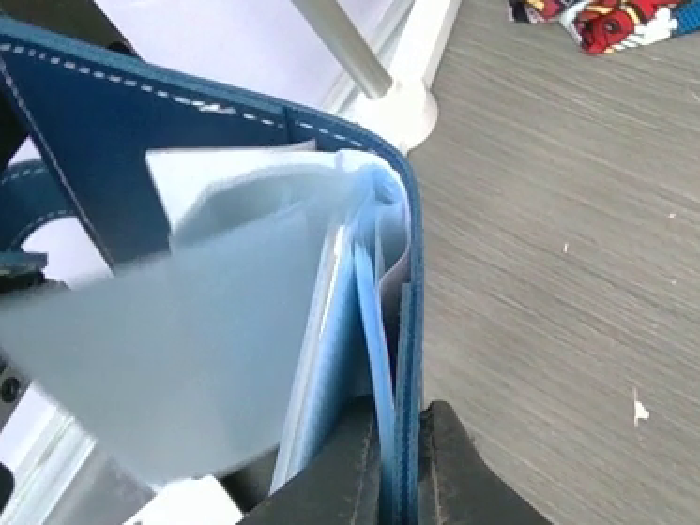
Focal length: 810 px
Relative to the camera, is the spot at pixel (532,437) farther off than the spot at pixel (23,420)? no
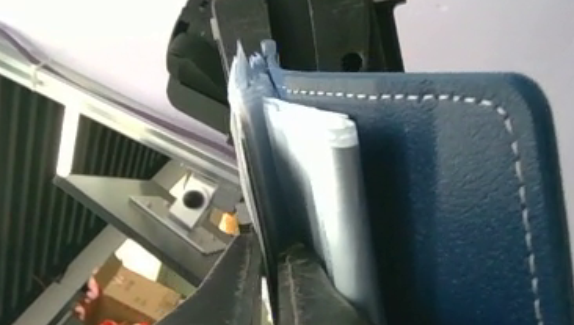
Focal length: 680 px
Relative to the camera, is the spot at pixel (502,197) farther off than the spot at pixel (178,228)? no
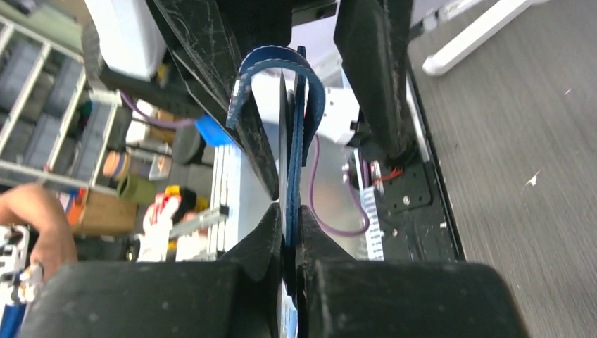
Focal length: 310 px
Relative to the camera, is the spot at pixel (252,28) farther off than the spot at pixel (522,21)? no
